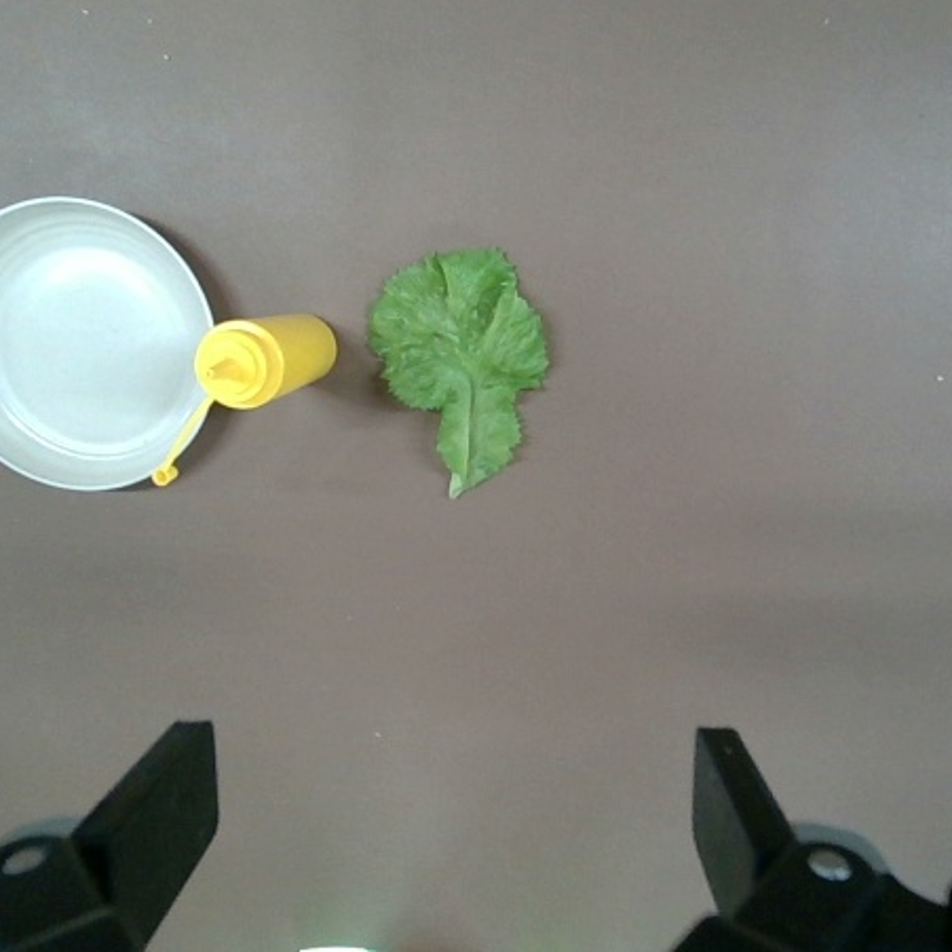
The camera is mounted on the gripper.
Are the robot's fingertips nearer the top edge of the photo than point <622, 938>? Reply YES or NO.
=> YES.
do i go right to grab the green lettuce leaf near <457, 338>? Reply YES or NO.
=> NO.
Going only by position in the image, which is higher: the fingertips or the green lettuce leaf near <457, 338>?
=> The green lettuce leaf near <457, 338>.
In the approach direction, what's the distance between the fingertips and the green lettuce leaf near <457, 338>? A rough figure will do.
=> Approximately 40 centimetres.
